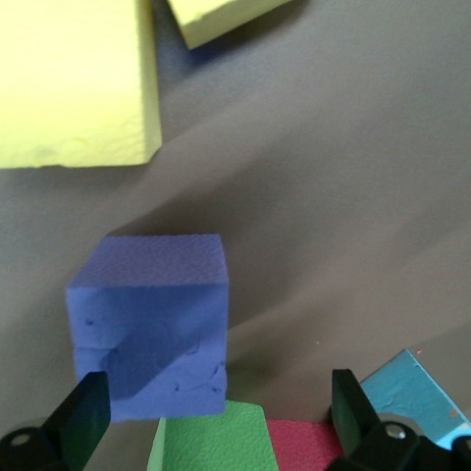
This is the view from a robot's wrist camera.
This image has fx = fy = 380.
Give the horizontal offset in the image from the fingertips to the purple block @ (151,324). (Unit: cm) My estimate is 2.5 cm to the left.
